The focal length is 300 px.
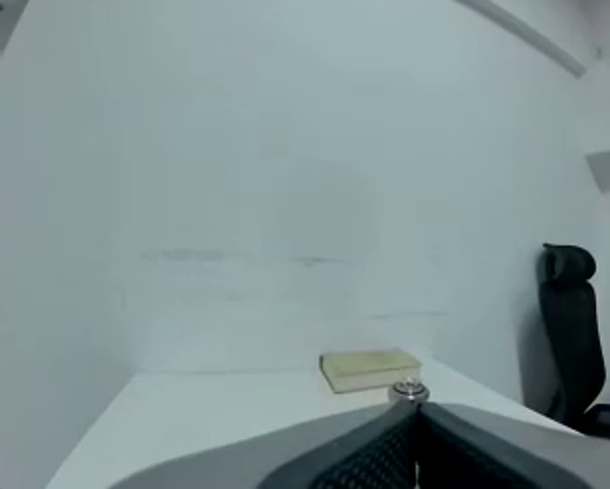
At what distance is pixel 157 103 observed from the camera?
0.77 meters

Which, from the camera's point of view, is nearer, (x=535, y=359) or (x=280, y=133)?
(x=280, y=133)

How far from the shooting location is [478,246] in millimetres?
882

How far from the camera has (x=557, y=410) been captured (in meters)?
0.70

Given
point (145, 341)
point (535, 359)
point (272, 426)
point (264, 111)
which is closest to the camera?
point (272, 426)

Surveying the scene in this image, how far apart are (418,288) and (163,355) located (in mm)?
710

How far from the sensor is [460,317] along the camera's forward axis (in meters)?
0.85

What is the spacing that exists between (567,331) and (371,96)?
1.07 metres

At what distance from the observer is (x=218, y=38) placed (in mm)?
795

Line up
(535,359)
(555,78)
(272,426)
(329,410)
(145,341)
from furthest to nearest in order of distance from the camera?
(555,78)
(535,359)
(145,341)
(329,410)
(272,426)

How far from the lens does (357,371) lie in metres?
0.64

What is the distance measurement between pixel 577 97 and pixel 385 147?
4.143 feet

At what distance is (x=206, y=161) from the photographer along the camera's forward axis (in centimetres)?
77.6

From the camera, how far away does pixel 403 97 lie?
2.851ft

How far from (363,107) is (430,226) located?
0.42 metres

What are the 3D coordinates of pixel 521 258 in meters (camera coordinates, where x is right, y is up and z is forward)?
(0.796, -0.049, 0.913)

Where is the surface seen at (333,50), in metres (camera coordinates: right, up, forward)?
(0.053, 0.592, 0.844)

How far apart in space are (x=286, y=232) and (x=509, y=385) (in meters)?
0.98

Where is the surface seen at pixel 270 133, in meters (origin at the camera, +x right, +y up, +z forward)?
(-0.100, 0.290, 0.802)

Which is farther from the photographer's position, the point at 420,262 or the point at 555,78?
the point at 555,78

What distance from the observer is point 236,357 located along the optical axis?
0.76 metres

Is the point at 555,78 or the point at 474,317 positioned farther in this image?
the point at 555,78

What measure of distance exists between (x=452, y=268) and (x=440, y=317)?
0.543 feet
